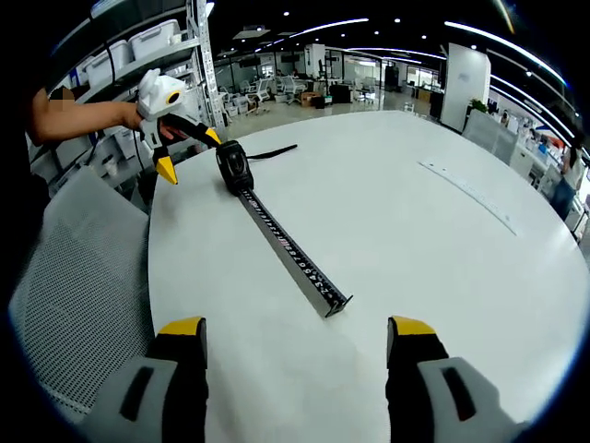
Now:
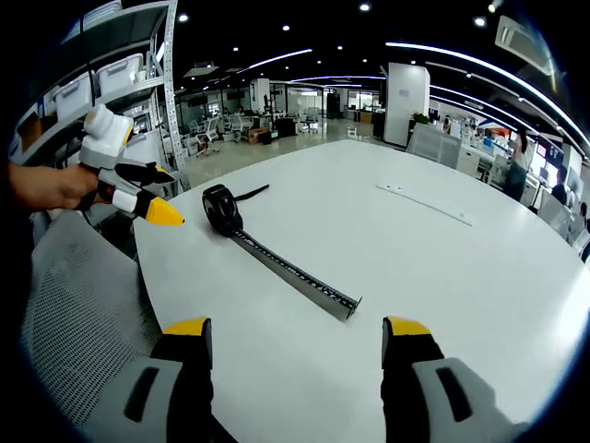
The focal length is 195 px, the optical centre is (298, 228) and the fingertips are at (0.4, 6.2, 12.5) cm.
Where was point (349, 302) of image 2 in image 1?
[337, 297]
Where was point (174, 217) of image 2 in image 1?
[170, 174]
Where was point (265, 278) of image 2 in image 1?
[257, 246]
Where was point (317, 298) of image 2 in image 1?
[303, 283]
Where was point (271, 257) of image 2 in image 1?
[269, 223]
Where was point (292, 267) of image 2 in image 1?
[288, 238]
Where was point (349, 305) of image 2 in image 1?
[335, 302]
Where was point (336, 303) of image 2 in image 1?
[321, 295]
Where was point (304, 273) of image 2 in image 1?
[298, 249]
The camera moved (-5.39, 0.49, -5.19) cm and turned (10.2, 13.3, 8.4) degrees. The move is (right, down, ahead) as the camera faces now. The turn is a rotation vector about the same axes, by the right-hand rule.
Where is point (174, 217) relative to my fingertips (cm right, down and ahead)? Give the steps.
Match in image 1: (170, 174)
Lens distortion: too large to triangulate
Depth by eye ≈ 20.9 cm
Right of the camera ≈ -15.5 cm
Down from the camera ≈ -1.4 cm
From the fingertips = (right, down, depth) - fingertips = (-15.5, -1.4, 20.9) - (0.4, 6.2, 12.5) = (-15.9, -7.6, 8.4) cm
Between the fingers? no
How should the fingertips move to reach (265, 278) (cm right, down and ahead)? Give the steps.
Match in image 1: (257, 246)
Lens distortion: small
Without the rotation = (257, 246) rotated by (-10.2, -13.3, -8.4) degrees = (210, 295)
Parallax in x = 210 - 265 = -55 px
Pixels from centre = 210 - 298 = -88 px
Depth = (focal length * move right - pixels from centre * move ahead) / parallax = (195 * (-5.39) - (-88) * (-5.19)) / (-55) = (-1051.05 - 456.72) / (-55) = -1507.77 / (-55) = 27.4 cm
Right of the camera ≈ -4.7 cm
Down from the camera ≈ 7.3 cm
From the fingertips = (right, down, depth) - fingertips = (-4.7, 7.3, 27.4) - (0.4, 6.2, 12.5) = (-5.1, 1.1, 14.9) cm
Between the fingers? no
